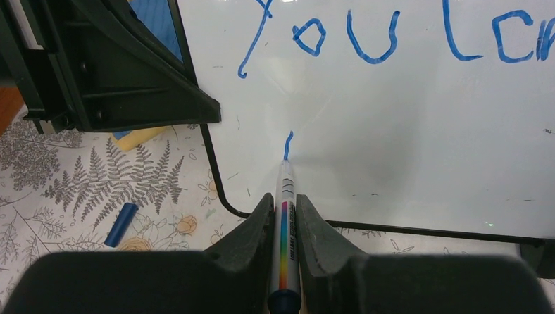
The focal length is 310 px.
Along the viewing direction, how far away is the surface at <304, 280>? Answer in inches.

roughly 3.3 inches

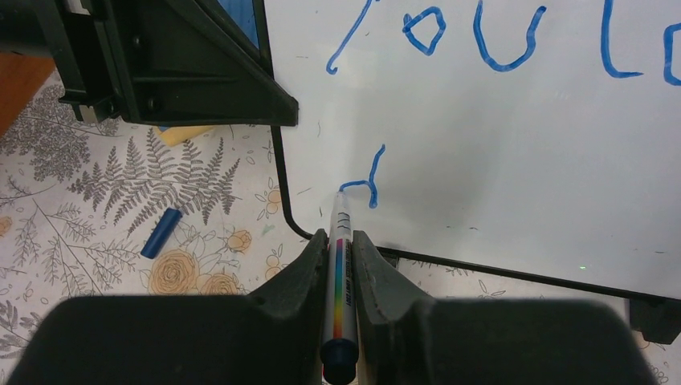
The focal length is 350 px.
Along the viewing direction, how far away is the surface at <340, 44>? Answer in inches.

roughly 6.5 inches

